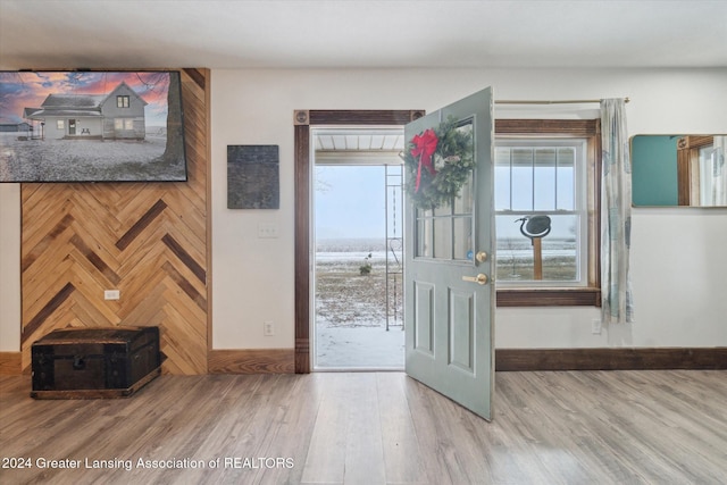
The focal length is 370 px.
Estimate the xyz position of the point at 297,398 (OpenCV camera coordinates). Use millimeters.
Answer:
(-504, 1181, 2771)

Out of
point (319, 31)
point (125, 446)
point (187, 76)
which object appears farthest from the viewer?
point (187, 76)

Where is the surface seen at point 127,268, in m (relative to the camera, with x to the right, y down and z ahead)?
(-2.09, 0.23, 3.23)

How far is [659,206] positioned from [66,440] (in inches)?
190

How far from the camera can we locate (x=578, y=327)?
10.9 feet

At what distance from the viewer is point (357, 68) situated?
328cm

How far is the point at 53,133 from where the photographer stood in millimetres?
3029

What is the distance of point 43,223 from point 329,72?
9.35 feet

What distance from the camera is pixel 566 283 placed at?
3469 millimetres

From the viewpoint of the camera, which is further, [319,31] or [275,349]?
[275,349]

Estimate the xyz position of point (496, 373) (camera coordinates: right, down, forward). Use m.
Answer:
(1.20, 1.17, 3.28)

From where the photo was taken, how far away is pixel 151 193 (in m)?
3.23

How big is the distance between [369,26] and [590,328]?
316cm

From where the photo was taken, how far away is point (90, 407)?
2.62m

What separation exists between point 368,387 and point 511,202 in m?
2.12

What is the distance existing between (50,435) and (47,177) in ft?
6.76

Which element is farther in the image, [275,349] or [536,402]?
[275,349]

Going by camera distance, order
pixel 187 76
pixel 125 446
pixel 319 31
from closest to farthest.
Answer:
pixel 125 446 → pixel 319 31 → pixel 187 76

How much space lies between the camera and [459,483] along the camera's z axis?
70.6 inches

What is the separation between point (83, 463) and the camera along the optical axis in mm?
1964

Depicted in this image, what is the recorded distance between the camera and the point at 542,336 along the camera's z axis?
10.9ft

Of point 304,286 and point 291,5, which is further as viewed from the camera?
point 304,286

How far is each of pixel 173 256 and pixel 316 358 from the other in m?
1.64
